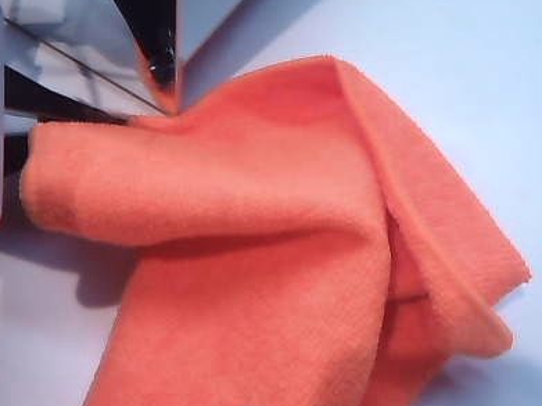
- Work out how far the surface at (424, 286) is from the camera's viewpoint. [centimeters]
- Roughly 20.9cm
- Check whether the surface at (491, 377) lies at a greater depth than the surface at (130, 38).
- Nope
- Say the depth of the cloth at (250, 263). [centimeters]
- Roughly 22.9cm
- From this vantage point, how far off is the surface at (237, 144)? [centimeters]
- Roughly 25.3cm
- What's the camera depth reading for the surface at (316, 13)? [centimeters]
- Roughly 30.9cm
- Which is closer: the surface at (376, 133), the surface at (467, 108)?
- The surface at (376, 133)
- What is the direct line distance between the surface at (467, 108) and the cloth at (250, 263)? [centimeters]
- Roughly 13.3cm
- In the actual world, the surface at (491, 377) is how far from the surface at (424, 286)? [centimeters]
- Roughly 6.9cm
